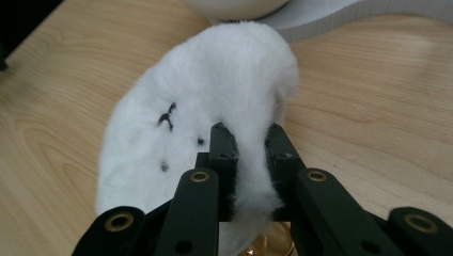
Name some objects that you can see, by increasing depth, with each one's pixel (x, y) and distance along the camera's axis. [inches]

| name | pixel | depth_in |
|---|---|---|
| gold metal ring | [421, 223] | 2.6 |
| gold metal ring | [120, 221] | 2.8 |
| gold metal ring | [198, 176] | 3.5 |
| gold metal ring | [318, 176] | 3.5 |

